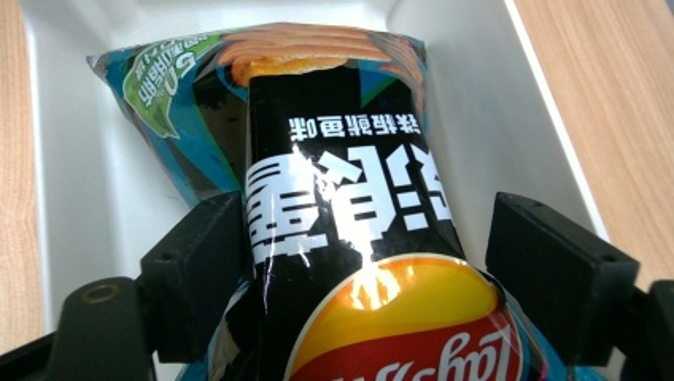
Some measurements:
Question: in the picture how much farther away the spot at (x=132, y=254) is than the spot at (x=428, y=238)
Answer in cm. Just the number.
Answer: 8.6

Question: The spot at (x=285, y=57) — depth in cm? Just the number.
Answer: 9.5

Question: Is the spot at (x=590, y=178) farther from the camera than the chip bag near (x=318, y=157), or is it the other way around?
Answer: spot at (x=590, y=178)

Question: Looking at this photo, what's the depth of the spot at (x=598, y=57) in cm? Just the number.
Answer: 27.4

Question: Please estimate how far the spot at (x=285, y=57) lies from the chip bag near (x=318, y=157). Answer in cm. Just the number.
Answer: 3.4

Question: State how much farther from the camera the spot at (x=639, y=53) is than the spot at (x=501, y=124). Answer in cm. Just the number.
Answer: 12.2

